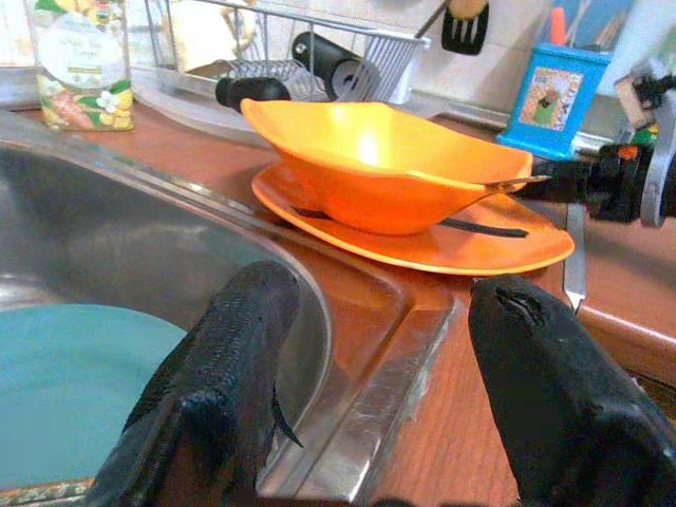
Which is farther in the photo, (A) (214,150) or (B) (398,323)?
(A) (214,150)

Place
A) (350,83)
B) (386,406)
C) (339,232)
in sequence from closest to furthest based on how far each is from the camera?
(386,406) < (339,232) < (350,83)

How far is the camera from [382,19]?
0.803 metres

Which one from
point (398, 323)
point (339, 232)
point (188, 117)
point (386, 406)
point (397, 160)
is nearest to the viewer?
point (386, 406)

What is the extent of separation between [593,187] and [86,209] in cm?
38.8

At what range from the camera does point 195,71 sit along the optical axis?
50.8cm

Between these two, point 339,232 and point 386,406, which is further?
point 339,232

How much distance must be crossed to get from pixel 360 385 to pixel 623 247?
0.311 m

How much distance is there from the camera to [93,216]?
333 millimetres

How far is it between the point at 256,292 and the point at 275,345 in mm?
11

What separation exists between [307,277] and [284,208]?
0.051 metres

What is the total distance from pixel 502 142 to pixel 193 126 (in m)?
0.467

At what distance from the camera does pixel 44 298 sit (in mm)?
363

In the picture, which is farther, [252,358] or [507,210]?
[507,210]

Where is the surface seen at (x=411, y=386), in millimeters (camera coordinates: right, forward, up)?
(30, 181, -55)

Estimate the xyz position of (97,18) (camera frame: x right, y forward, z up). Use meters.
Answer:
(-0.208, 0.360, 0.204)

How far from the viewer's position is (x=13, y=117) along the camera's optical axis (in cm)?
37.4

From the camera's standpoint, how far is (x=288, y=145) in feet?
0.758

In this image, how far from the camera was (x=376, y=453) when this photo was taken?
15.2 centimetres

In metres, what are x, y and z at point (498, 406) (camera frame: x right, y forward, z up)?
(0.032, 0.086, -0.031)

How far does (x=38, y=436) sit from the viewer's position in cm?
22.5

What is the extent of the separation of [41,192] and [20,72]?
0.571 feet

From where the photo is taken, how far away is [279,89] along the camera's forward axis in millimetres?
422
